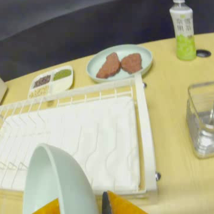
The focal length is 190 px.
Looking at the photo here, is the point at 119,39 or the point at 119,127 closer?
the point at 119,127

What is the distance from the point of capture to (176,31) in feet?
1.513

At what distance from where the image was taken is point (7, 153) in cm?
41.2

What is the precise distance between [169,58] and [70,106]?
0.337 meters

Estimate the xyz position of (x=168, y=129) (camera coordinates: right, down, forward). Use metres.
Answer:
(0.122, 0.049, 0.364)

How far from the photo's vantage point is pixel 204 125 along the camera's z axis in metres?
0.253

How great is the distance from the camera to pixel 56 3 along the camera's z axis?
0.636 m

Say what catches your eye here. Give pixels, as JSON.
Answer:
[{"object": "white wire dish rack", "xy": [66, 137]}]

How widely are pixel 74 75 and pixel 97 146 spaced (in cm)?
35.1

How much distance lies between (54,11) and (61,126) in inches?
21.73

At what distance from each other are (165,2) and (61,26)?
44.5 cm

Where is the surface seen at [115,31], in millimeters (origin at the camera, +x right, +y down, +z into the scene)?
(42, -358, 747)

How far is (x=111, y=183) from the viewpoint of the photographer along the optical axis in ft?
0.978

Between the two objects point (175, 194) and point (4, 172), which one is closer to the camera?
point (175, 194)

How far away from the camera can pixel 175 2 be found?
40.2 cm

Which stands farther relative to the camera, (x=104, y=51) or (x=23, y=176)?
(x=104, y=51)

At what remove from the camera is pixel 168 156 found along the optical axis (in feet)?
1.046

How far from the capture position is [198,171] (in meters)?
0.281
